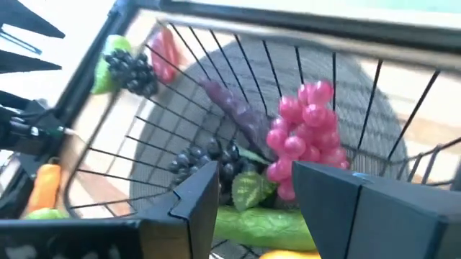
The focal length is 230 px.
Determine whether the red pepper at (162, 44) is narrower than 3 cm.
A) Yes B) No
B)
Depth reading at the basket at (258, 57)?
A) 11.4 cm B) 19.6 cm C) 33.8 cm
C)
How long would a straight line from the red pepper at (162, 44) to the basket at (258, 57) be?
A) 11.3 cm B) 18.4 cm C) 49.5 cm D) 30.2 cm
B)
